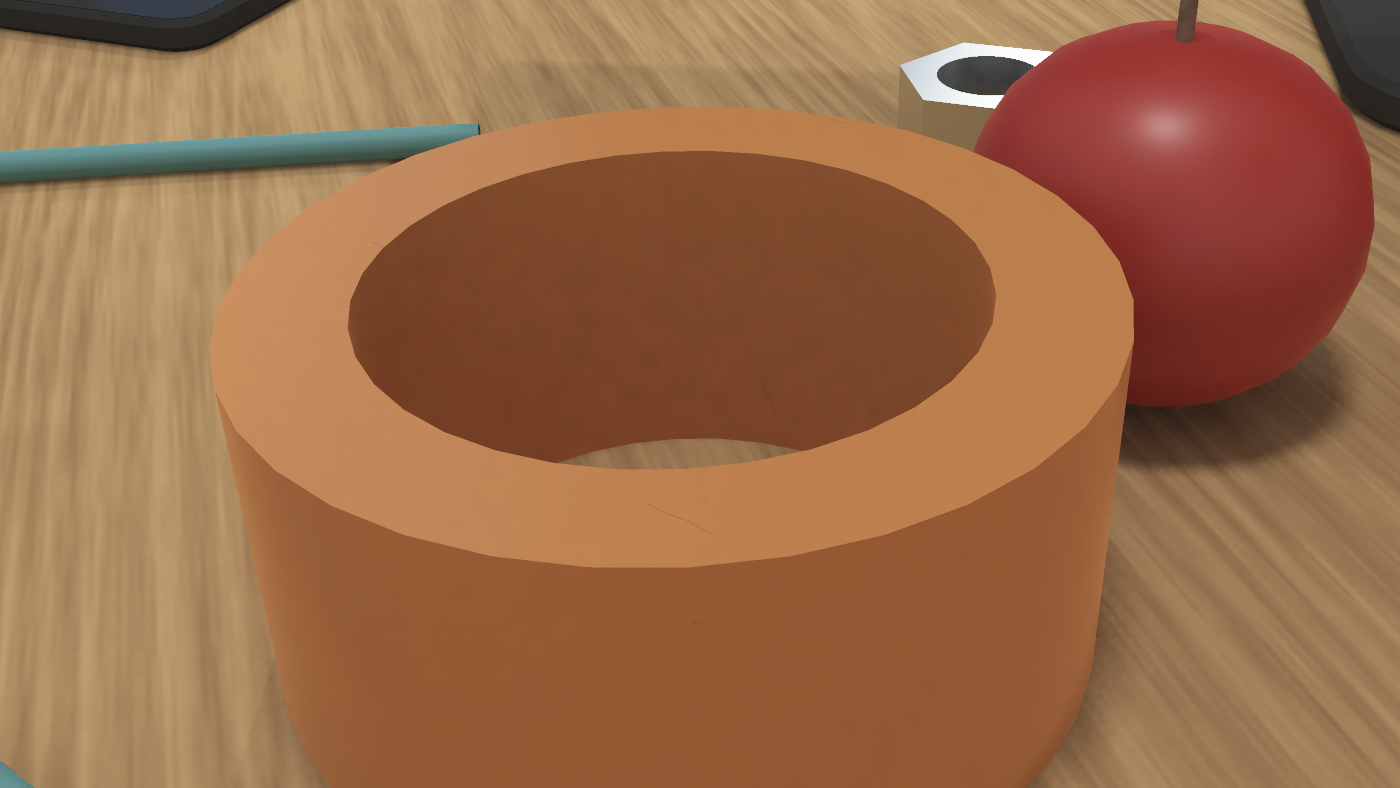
**Question:** How far away does the spot at [1284, 351] sit from the point where this was shot? A rough figure will do. Spell it out.
**Answer:** Twenty-three centimetres.

**Question:** Determine whether the spot at [1245, 133] is located at a distance greater than 46 centimetres from the camera. Yes or no?
**Answer:** No.

**Question:** Report the depth value at the spot at [514, 337]. A rough figure will do. Spell it out.
**Answer:** Twenty-three centimetres.

**Question:** Can you tell if the spot at [997, 262] is more than 14 centimetres away from the camera? Yes or no?
**Answer:** Yes.

**Question:** Find the depth of the spot at [914, 268]. A rough figure will do. Spell it out.
**Answer:** Twenty-two centimetres.

**Question:** From where the camera stands, is the spot at [181, 52] or the spot at [231, 147] closer?
**Answer:** The spot at [231, 147].

**Question:** I want to know how far the spot at [1284, 351] is from the spot at [997, 262]. A rough figure will do. Spell it out.
**Answer:** Six centimetres.

**Question:** Straight-line distance, the spot at [1245, 133] to the spot at [914, 268]? A rough figure will do. Spell it out.
**Answer:** Five centimetres.

